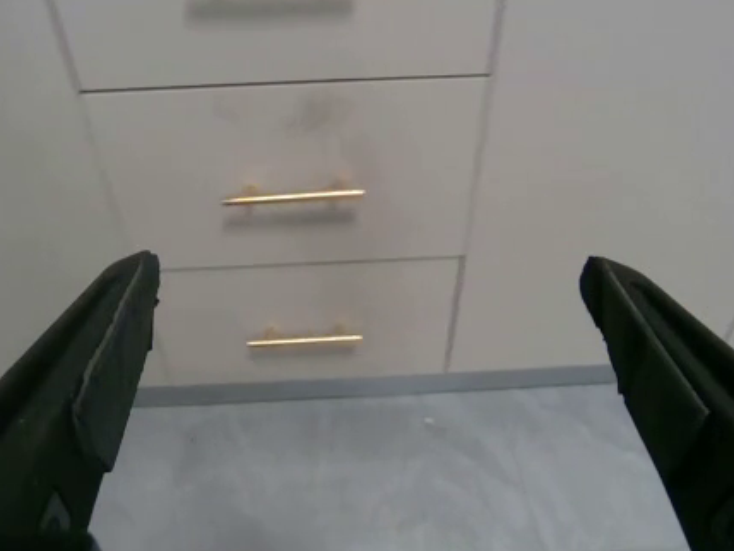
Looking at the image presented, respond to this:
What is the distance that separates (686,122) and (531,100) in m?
0.182

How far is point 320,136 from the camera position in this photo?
23.59 inches

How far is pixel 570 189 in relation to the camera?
67.9cm

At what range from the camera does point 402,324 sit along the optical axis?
799 mm

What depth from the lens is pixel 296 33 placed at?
530 mm

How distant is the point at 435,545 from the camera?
0.732 meters

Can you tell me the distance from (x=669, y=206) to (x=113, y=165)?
655mm

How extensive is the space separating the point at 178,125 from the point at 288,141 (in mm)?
115

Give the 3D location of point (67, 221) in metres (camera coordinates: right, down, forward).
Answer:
(-0.353, -0.064, 0.638)

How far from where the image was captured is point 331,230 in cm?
68.1

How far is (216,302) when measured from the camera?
0.739 m

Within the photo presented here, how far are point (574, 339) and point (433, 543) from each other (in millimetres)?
359

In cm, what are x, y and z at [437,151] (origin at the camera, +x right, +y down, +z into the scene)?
(7.6, -13.7, 62.7)

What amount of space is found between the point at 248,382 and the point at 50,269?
0.325 m

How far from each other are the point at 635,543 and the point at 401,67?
0.663m

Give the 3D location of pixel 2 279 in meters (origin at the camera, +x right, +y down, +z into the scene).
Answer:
(-0.467, 0.005, 0.686)

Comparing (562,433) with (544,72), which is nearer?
(544,72)

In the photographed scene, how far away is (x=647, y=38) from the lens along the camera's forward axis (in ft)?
1.872

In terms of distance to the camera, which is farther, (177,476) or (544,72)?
(177,476)

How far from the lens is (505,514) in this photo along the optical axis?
765 millimetres

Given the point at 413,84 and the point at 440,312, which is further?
the point at 440,312
